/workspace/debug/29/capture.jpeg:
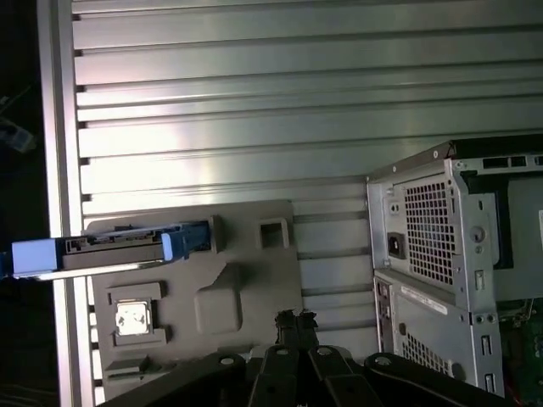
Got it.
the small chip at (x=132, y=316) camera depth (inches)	13.2
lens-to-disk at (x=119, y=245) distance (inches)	8.1
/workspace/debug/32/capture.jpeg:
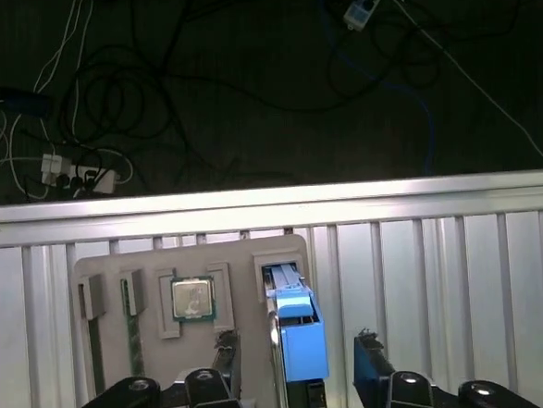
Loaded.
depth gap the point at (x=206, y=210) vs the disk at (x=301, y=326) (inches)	6.2
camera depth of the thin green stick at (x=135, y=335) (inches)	12.1
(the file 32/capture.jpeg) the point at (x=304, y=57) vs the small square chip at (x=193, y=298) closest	small square chip at (x=193, y=298)
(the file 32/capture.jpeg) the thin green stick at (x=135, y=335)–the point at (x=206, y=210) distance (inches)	4.8
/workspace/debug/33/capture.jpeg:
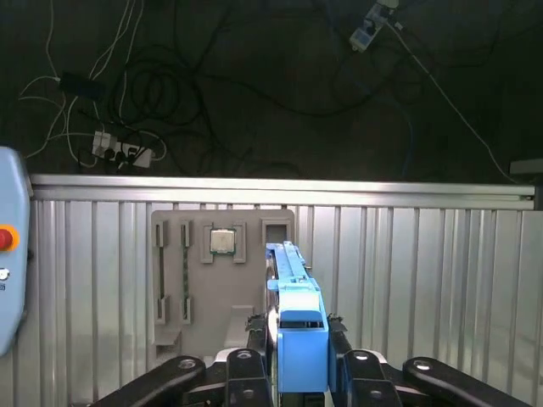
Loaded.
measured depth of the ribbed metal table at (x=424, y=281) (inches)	19.6
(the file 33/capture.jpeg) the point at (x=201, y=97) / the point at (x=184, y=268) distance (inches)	36.8
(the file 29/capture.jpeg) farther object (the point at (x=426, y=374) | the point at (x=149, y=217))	point at (x=149, y=217)
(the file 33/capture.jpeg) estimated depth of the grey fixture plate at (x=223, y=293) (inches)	19.2
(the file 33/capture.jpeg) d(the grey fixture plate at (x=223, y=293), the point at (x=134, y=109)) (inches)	40.1
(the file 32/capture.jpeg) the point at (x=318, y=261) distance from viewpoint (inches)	13.0
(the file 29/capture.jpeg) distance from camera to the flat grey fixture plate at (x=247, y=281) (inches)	13.9
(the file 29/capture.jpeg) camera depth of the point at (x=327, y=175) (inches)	14.3
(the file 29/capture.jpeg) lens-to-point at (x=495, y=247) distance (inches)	7.7
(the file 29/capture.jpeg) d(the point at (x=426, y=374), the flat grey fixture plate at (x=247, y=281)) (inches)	10.6
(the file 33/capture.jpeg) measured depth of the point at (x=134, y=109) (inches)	49.6
